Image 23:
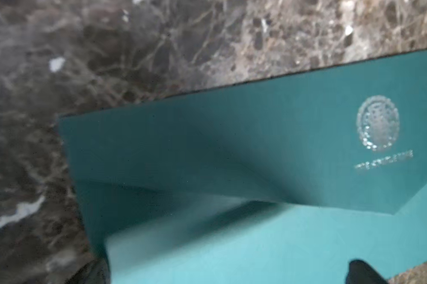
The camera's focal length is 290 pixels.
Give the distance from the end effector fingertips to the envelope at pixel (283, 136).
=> approximately 0.049 m
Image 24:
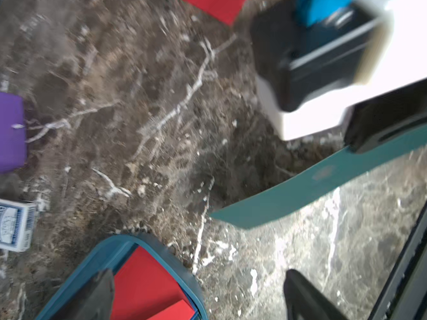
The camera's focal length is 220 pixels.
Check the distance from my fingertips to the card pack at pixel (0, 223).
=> approximately 0.363 m
